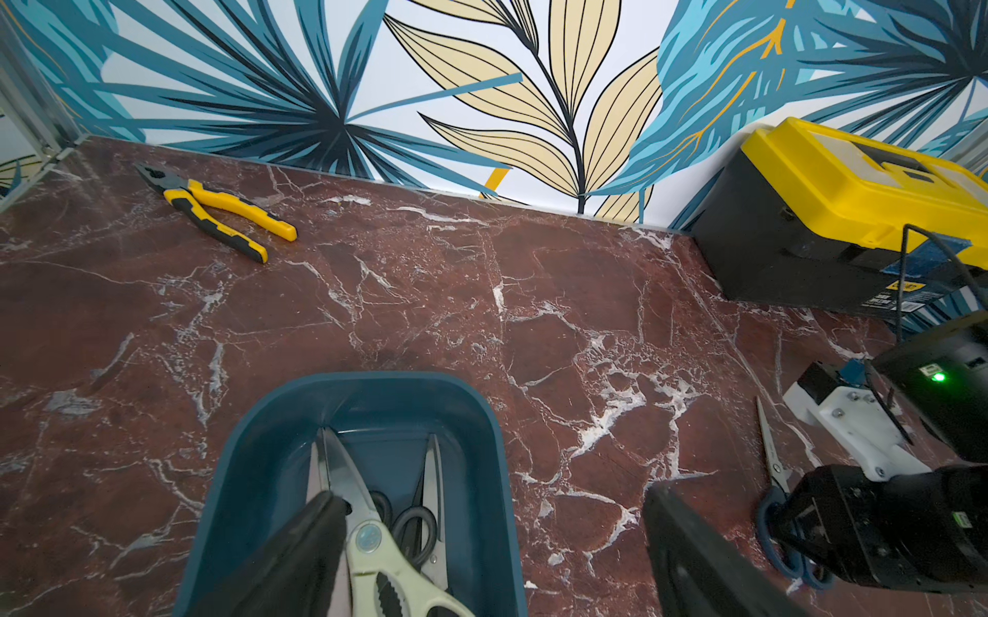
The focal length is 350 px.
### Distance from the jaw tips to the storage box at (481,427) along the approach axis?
12.4 centimeters.

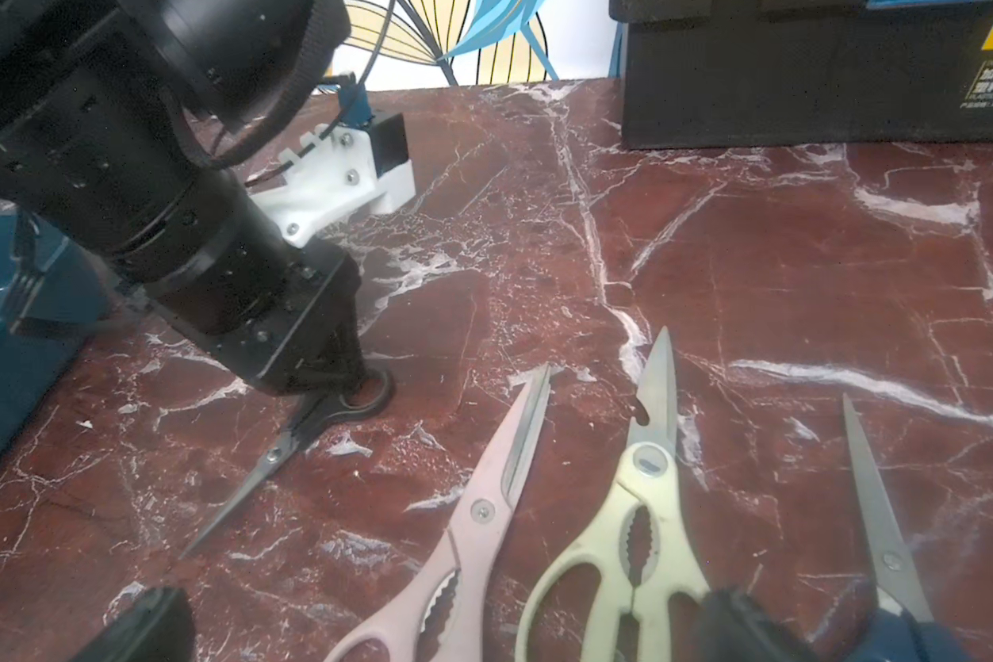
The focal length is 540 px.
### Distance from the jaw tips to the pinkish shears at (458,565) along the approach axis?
10.7 centimeters.

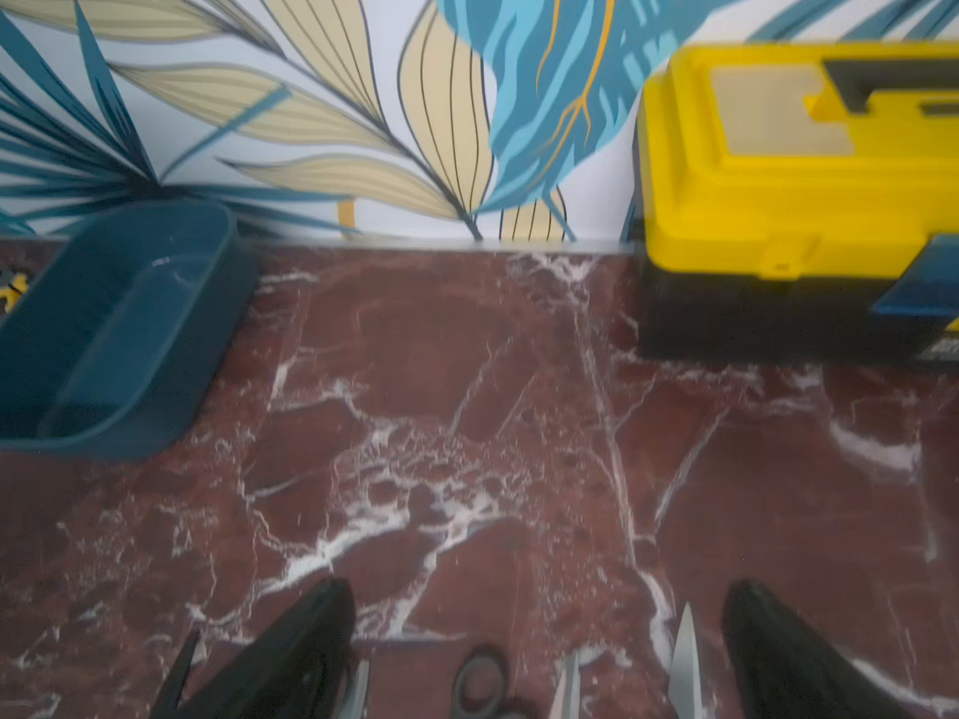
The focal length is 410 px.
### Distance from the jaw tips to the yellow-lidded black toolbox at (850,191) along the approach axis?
17.5 centimeters.

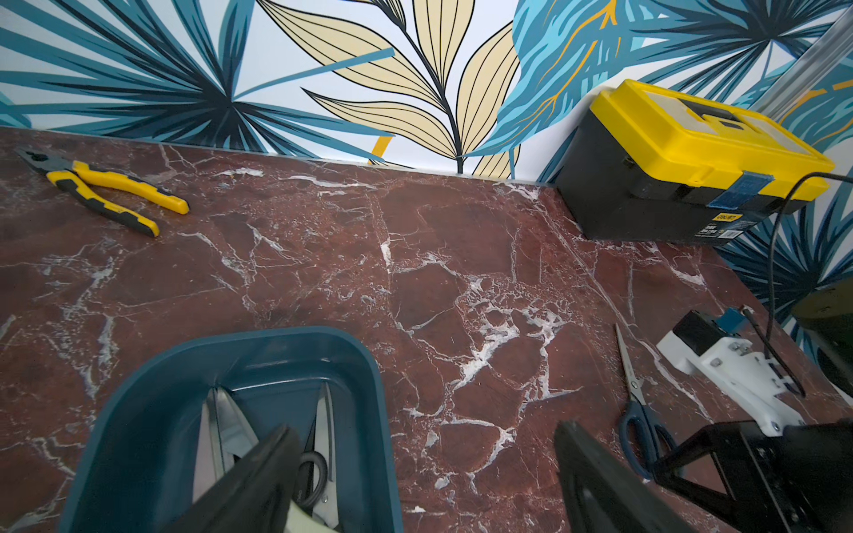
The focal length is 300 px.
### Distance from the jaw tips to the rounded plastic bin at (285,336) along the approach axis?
11.7 centimeters.

